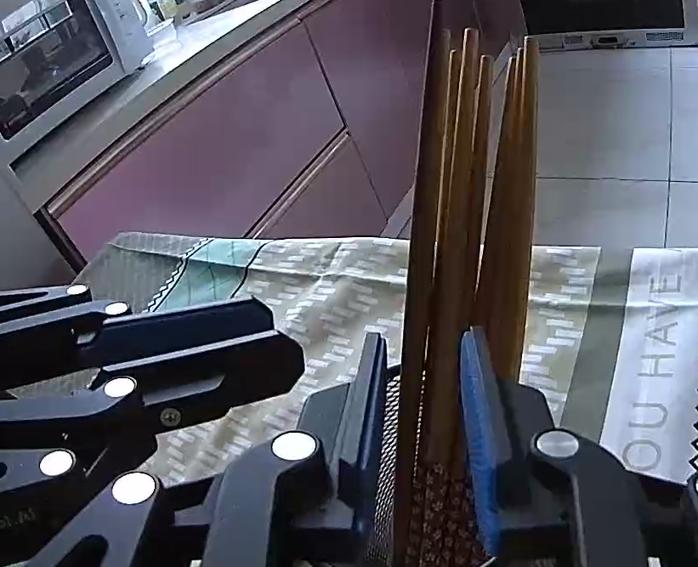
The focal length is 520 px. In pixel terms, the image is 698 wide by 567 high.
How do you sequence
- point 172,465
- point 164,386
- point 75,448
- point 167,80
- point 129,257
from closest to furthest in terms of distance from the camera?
point 75,448, point 164,386, point 172,465, point 129,257, point 167,80

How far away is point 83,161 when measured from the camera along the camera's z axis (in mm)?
751

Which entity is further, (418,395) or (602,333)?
(602,333)

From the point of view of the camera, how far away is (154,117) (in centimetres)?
84.7

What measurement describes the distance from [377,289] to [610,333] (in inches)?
6.30

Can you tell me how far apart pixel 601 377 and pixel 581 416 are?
25 millimetres

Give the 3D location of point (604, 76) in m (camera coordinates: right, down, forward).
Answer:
(1.043, -0.845, 1.846)

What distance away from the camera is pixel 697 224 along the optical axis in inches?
45.85

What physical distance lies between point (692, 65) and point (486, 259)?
86.97 inches

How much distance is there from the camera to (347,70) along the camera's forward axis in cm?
127.9

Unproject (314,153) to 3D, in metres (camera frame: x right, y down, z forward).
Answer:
(-0.084, -0.306, 1.216)

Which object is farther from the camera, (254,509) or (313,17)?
(313,17)

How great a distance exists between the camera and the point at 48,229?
0.718m

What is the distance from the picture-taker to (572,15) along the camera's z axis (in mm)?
1979

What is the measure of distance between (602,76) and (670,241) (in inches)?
41.00

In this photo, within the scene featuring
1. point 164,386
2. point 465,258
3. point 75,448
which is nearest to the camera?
point 75,448

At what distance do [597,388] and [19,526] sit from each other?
0.848 feet

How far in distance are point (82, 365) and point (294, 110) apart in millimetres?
1070

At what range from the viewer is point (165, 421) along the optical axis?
117 millimetres

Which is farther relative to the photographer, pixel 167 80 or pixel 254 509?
pixel 167 80

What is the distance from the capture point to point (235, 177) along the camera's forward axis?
3.353 feet

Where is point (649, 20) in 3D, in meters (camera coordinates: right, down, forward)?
(1.299, -1.133, 1.794)

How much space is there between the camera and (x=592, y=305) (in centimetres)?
28.6
